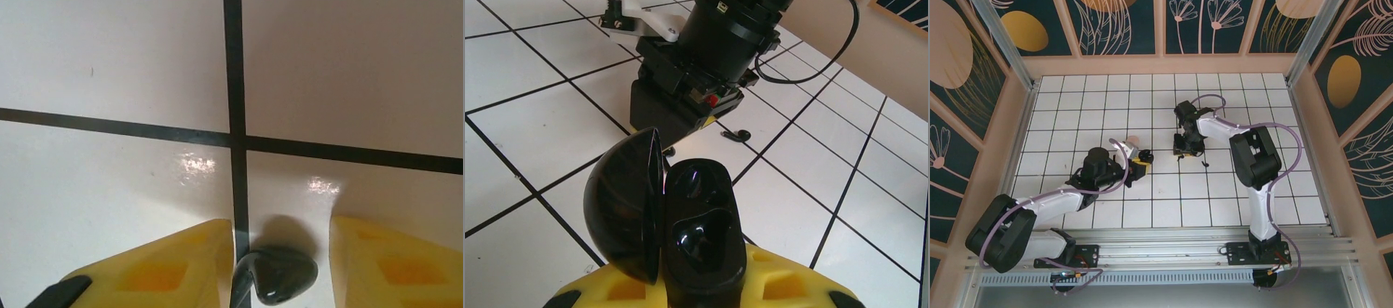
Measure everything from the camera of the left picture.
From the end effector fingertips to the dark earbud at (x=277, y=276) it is 0.9 cm.
